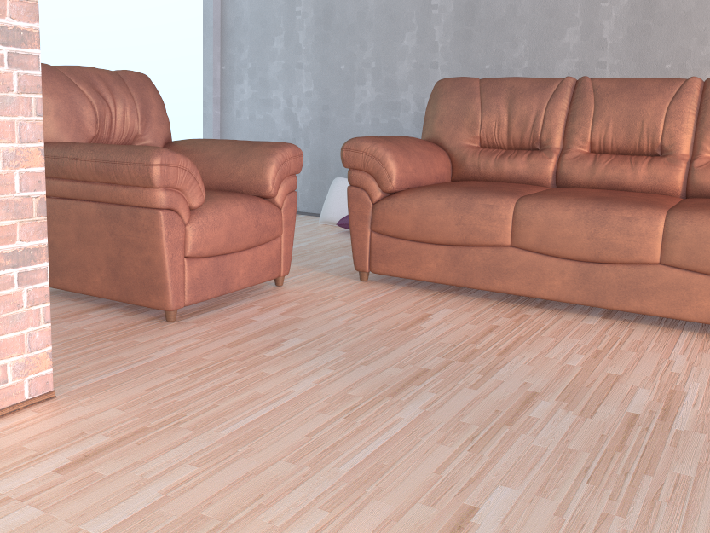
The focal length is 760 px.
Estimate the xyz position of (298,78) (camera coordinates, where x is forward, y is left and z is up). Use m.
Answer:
(5.45, 0.41, 1.37)

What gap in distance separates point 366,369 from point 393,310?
28.1 inches

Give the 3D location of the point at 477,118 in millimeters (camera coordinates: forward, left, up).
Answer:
(3784, -611, 740)

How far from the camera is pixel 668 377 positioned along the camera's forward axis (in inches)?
92.2

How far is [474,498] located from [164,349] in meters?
1.22

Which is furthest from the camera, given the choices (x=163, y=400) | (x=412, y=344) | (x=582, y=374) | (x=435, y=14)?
(x=435, y=14)

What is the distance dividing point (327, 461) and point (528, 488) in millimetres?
431

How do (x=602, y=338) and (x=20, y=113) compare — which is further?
(x=602, y=338)

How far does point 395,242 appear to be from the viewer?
334cm

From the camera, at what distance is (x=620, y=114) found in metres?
3.47

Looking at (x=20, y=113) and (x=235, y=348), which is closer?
(x=20, y=113)

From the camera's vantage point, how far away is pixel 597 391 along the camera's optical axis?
2.19 meters

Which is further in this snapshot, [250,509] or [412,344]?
[412,344]

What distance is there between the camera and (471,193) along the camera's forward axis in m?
3.17

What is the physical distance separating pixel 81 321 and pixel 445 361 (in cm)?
129

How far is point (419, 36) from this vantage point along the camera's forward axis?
496cm

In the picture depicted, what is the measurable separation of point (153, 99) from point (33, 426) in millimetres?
1960

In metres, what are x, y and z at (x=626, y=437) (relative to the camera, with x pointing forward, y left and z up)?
(1.89, -0.66, -0.42)

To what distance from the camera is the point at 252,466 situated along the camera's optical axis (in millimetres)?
1642

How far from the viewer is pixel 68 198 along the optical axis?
8.97 feet

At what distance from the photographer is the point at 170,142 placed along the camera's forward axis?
11.4ft

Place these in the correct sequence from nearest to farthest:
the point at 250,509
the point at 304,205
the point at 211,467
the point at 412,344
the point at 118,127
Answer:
the point at 250,509
the point at 211,467
the point at 412,344
the point at 118,127
the point at 304,205

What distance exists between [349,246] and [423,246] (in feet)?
3.77
